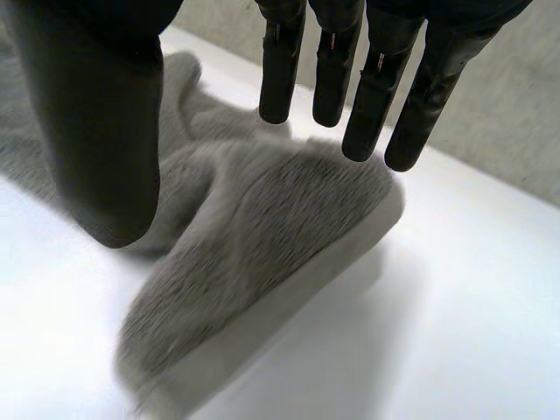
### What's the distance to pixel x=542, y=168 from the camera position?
Approx. 20.2 inches.

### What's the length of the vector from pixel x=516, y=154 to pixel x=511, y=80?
Approx. 4.3 inches.

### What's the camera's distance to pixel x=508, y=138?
Approx. 20.7 inches.

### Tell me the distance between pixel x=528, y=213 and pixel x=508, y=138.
Approx. 5.5 inches.

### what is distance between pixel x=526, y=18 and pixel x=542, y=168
Approx. 8.4 inches.

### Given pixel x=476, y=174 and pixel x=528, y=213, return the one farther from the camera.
Pixel x=476, y=174.

